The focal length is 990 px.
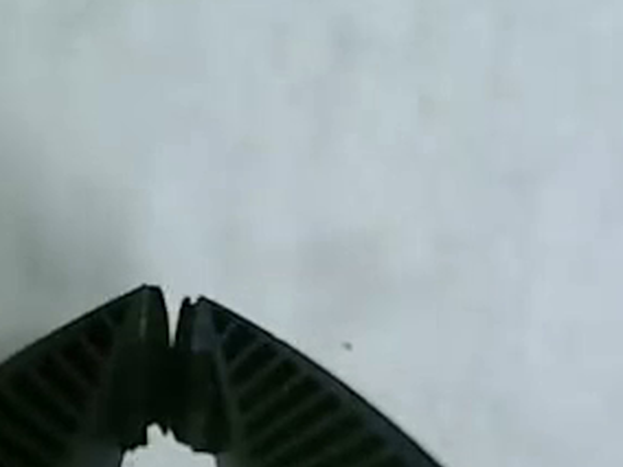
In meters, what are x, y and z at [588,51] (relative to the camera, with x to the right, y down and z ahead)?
(0.049, -0.033, 0.185)

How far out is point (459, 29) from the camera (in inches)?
6.89

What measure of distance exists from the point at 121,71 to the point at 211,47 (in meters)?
0.015

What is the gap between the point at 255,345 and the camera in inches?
4.49

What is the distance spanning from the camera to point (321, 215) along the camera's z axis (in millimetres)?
168

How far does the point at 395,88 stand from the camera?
171 mm

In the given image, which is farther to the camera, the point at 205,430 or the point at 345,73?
the point at 345,73

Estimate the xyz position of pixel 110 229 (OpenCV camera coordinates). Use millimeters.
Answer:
(-32, 0, 156)

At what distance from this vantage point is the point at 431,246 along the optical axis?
6.90 inches

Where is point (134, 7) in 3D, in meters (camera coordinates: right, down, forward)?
(-0.028, -0.036, 0.155)

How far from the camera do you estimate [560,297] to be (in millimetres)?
185

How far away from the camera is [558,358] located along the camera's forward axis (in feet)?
0.608

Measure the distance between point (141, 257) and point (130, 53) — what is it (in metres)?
0.033

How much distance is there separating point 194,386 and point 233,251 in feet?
0.163

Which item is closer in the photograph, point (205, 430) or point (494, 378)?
point (205, 430)

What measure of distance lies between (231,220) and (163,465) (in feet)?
0.133

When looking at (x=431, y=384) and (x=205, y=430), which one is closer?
(x=205, y=430)

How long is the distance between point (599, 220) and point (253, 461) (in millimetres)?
108

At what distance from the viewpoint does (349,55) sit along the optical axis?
168 mm

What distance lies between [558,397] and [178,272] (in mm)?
72

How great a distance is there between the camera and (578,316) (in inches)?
7.34
